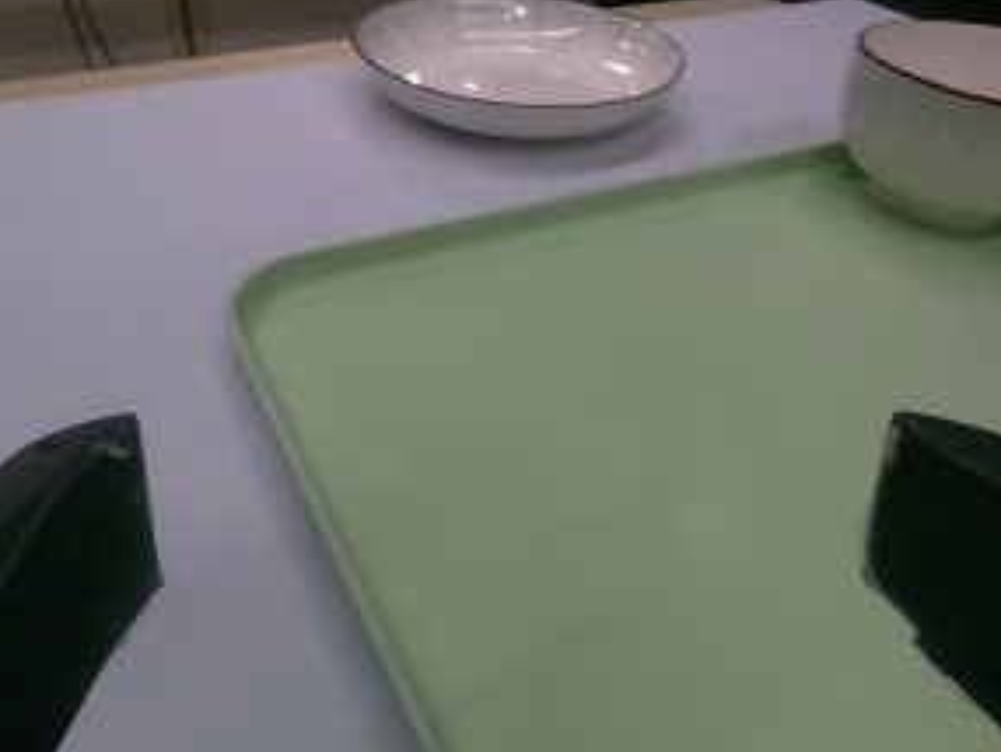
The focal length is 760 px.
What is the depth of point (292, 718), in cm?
16.9
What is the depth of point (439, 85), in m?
0.43
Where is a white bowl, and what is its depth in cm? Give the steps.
Location: (516, 68)
Edge pixels: (356, 48), (673, 83)
Size in the image = sqrt((673 - 356)**2 + (83 - 48)**2) = 319 px
Real size ~ 17.2 cm
Distance from the camera = focal length * real size / size in the image = 760 * 17.2 / 319 = 41.0 cm
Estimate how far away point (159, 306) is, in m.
0.28
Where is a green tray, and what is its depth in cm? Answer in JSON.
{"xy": [582, 382], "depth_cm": 25.2}
